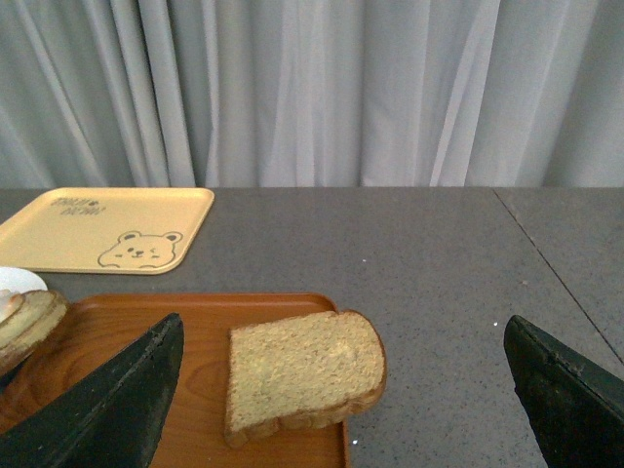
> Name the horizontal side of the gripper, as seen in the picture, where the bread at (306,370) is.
left
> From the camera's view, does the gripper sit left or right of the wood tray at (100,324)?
right
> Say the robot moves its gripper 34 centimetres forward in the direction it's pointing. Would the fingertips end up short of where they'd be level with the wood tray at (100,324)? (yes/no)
No
